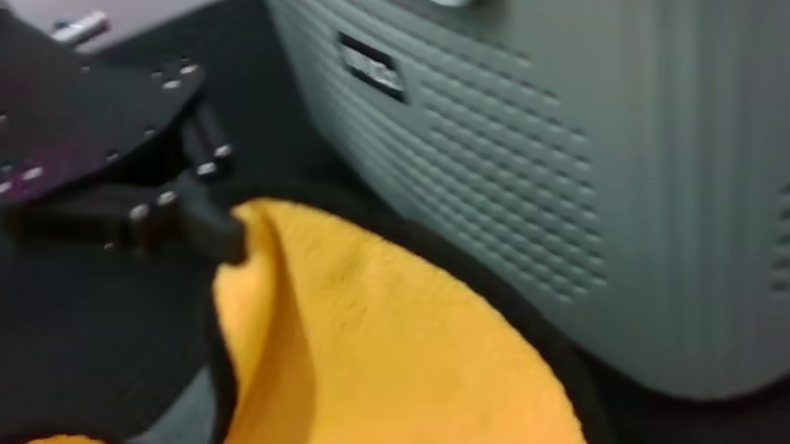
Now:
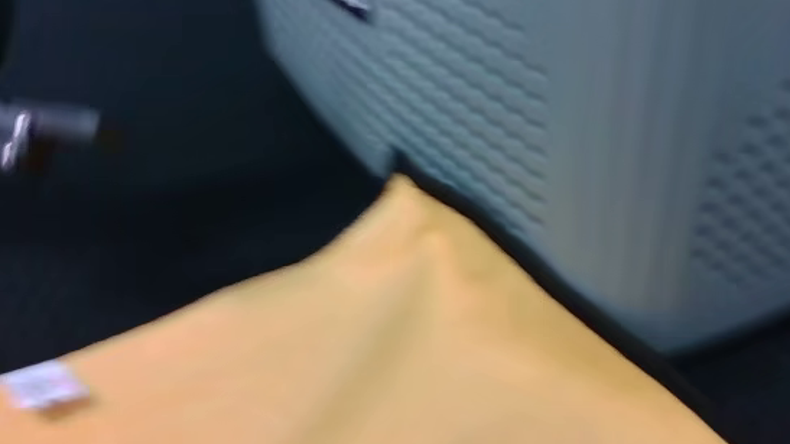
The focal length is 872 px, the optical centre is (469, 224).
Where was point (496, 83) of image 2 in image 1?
[533, 149]
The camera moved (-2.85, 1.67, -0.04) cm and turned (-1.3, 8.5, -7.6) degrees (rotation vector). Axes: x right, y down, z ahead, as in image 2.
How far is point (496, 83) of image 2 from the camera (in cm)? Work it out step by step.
Same point in image 1: (533, 149)
Lens distortion: small
Corrected for the turn = (533, 149) rotated by (1.3, -8.5, 7.6) degrees = (414, 130)
Parallax in x = 414 - 496 = -82 px
Pixels from centre = 414 - 469 = -55 px
Depth = (focal length * move right - pixels from centre * move ahead) / parallax = (872 * (-2.85) - (-55) * (-0.04)) / (-82) = (-2485.2 - 2.2) / (-82) = -2487.4 / (-82) = 30.3 cm
